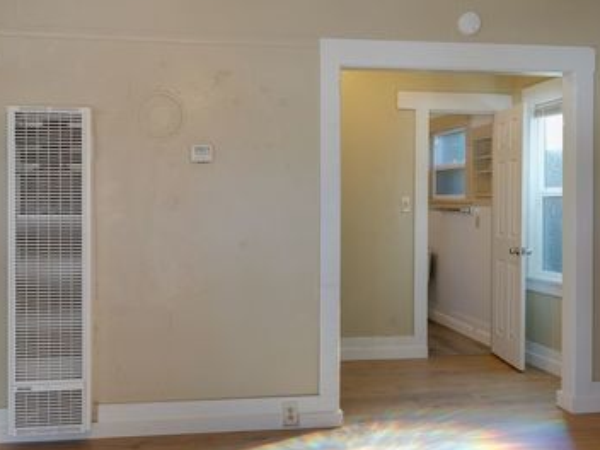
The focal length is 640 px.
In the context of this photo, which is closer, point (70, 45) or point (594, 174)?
point (70, 45)

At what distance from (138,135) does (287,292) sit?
118 cm

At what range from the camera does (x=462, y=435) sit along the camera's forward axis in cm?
352

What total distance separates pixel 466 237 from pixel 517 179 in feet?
4.32

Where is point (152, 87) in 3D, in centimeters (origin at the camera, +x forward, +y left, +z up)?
(339, 80, 74)

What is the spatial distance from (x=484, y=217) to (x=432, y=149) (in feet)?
4.63

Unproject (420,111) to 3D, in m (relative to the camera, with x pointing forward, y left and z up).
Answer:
(5.36, -0.98, 0.95)

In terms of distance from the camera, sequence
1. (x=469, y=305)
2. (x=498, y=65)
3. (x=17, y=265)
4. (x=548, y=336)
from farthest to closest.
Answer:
1. (x=469, y=305)
2. (x=548, y=336)
3. (x=498, y=65)
4. (x=17, y=265)

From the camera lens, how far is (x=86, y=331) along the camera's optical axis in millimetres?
3225

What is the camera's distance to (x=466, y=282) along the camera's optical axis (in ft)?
20.4

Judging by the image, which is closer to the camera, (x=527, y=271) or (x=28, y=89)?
(x=28, y=89)

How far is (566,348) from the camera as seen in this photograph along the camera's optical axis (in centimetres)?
399

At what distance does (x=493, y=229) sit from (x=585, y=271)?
1536 mm

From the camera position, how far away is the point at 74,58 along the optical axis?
3301 millimetres

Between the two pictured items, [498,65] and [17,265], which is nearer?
[17,265]

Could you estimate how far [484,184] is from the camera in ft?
19.1

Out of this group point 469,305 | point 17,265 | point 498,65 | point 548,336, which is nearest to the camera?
point 17,265

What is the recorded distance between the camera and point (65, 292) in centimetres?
321

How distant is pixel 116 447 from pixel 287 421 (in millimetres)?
915

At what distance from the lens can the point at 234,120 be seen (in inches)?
137

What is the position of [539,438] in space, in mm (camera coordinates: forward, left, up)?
(3474, -1248, -1119)

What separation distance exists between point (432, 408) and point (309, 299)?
109cm

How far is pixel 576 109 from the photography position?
3893 millimetres
